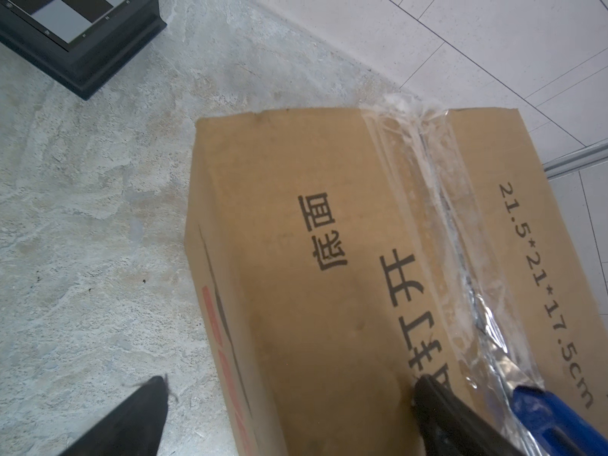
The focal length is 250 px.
If this image were projected onto a see-through screen, is the checkered board at (64, 19) on the right or left for viewers behind the screen?
Right.
Sharing only one half of the picture, right or left, which half would mostly leave out the checkered board at (64, 19)?
Right.
